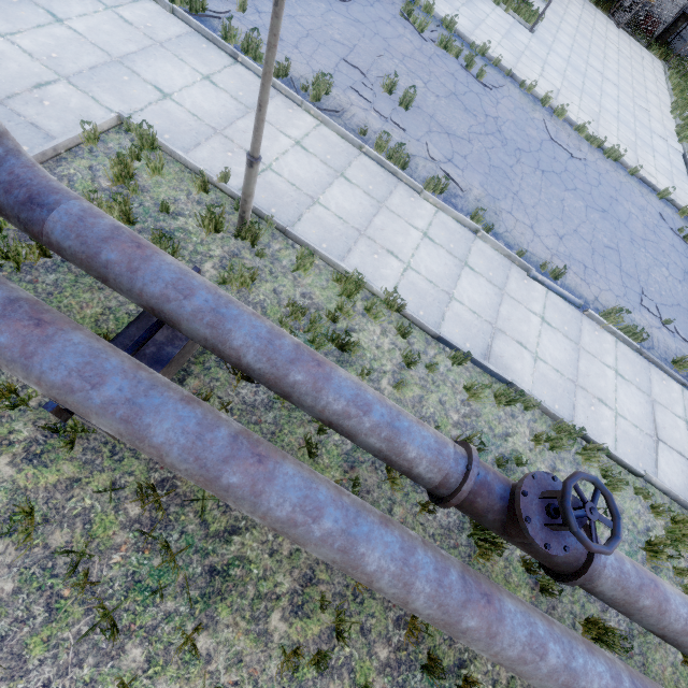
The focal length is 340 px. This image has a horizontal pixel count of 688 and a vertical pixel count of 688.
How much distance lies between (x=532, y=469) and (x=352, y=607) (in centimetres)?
344

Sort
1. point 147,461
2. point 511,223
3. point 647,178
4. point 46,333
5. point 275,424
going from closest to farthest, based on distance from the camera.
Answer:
point 46,333
point 147,461
point 275,424
point 511,223
point 647,178

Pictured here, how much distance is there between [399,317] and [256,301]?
231cm

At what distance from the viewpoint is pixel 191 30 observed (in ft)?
22.2

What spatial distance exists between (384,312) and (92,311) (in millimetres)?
3932

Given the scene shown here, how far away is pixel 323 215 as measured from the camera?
6008 mm

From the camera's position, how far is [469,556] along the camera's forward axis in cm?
445

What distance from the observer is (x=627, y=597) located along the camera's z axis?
363 centimetres

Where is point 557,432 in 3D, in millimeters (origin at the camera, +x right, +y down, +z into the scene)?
(3644, 1515, 5875)

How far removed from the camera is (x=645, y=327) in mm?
8453

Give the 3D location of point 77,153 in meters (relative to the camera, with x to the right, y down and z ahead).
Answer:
(-3.70, -2.65, 4.78)

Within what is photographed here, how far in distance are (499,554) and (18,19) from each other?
10.4m

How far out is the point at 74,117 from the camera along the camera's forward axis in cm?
499

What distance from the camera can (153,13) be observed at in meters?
6.57

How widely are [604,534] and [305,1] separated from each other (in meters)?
13.4

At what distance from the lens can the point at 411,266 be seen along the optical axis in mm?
6297

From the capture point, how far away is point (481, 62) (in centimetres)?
1166

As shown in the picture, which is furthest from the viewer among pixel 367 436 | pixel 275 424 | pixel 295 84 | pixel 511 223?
pixel 511 223

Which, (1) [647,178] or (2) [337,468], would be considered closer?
(2) [337,468]

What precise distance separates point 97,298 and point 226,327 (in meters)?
2.09

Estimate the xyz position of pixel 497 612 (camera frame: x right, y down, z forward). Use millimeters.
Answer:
(1334, 2336, 2996)

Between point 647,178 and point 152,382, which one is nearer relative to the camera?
point 152,382

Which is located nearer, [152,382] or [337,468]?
[152,382]
